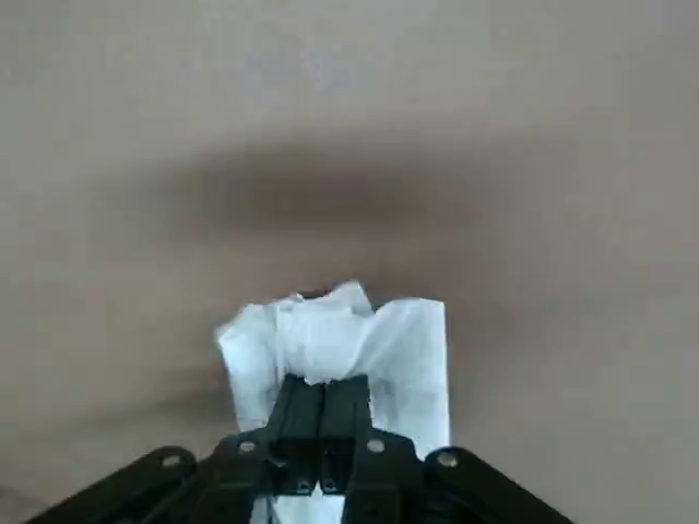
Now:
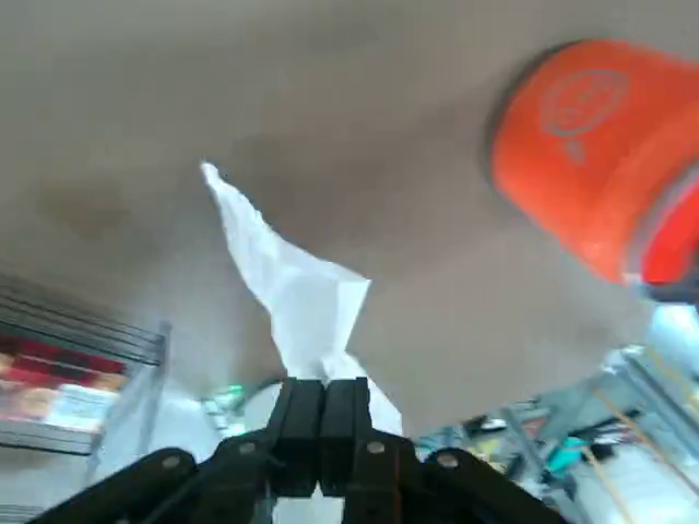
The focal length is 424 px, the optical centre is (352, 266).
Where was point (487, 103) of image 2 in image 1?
out of view
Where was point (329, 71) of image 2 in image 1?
out of view
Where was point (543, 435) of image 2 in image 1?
out of view
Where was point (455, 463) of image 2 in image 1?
on the gripper
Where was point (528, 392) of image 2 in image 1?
out of view
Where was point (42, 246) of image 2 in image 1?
hidden
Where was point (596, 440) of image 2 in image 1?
out of view
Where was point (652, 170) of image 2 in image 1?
out of view
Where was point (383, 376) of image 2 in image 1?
out of view
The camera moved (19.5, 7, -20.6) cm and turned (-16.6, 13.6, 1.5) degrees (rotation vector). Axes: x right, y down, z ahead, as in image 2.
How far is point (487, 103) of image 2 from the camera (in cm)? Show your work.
Same point in image 1: out of view, so can't triangulate
Depth ~ 42.6 cm
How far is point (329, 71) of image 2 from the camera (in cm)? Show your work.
Same point in image 1: out of view, so can't triangulate
Depth ~ 37.1 cm
